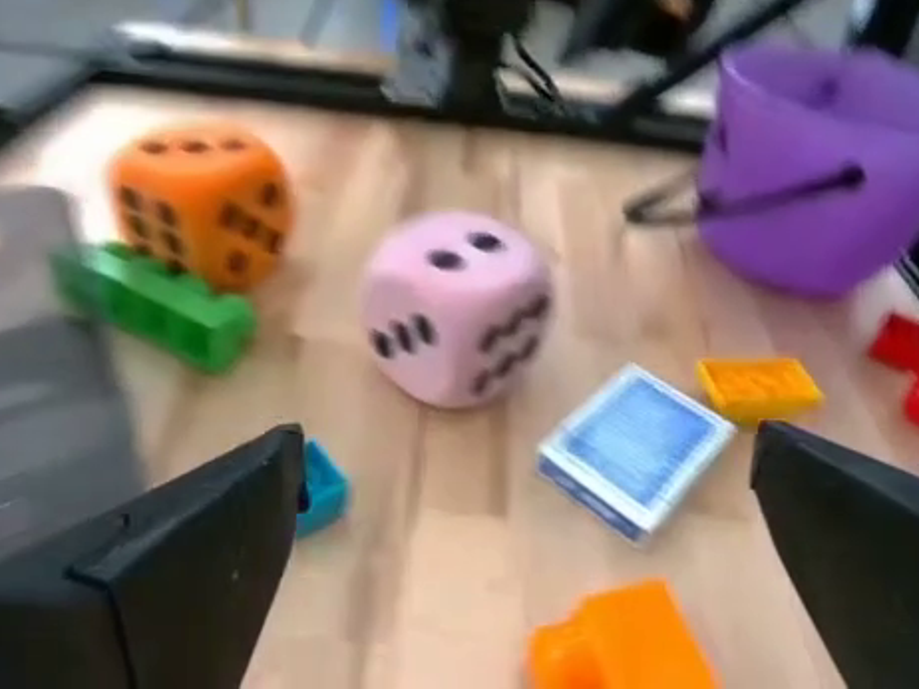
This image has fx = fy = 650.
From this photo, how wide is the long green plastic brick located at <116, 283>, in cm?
4.1 centimetres

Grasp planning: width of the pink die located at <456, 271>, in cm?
9.8 centimetres

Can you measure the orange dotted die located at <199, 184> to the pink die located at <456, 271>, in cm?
16.1 centimetres

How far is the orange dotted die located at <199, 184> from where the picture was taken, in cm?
35.9 centimetres

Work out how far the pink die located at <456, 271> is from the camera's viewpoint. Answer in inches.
12.4 inches

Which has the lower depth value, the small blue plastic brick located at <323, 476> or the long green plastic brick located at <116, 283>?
the small blue plastic brick

